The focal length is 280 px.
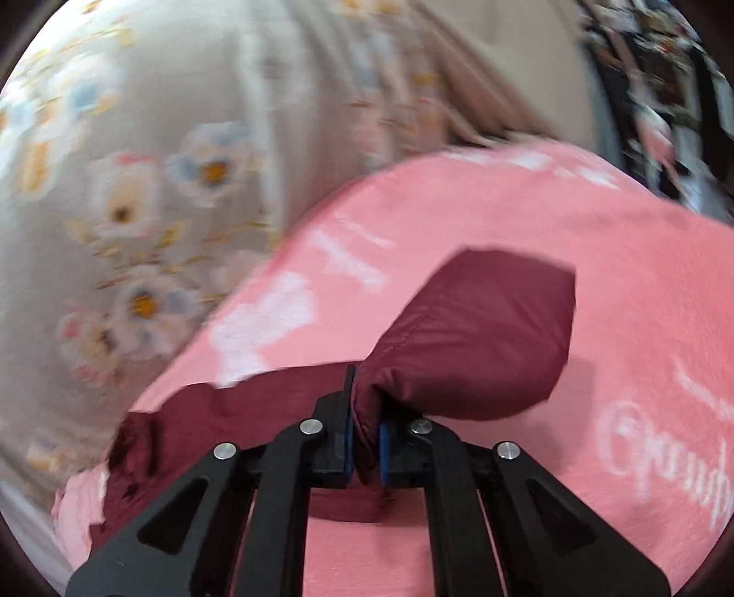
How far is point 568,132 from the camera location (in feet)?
1.610

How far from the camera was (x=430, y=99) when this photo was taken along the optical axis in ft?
1.633

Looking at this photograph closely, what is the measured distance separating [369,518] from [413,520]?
3.6 cm

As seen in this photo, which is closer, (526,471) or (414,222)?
(526,471)

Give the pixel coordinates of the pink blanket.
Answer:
(642, 284)

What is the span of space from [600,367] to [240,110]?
0.640 m

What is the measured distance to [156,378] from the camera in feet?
1.701

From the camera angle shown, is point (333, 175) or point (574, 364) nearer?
point (574, 364)

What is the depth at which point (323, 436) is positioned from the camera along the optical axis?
0.255 ft

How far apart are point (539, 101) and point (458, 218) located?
1.506 ft

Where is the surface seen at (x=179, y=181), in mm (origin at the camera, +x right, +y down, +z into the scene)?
(-348, -217, 410)

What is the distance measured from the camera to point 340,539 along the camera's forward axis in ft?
0.532

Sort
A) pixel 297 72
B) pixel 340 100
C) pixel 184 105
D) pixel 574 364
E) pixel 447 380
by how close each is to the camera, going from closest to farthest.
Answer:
1. pixel 447 380
2. pixel 574 364
3. pixel 184 105
4. pixel 297 72
5. pixel 340 100

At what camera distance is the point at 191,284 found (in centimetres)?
51.0

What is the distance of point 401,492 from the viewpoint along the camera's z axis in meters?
0.174

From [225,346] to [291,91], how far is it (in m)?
0.510

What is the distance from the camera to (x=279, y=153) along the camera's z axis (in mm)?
475

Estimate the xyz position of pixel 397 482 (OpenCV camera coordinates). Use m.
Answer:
(0.009, 0.053, 0.069)
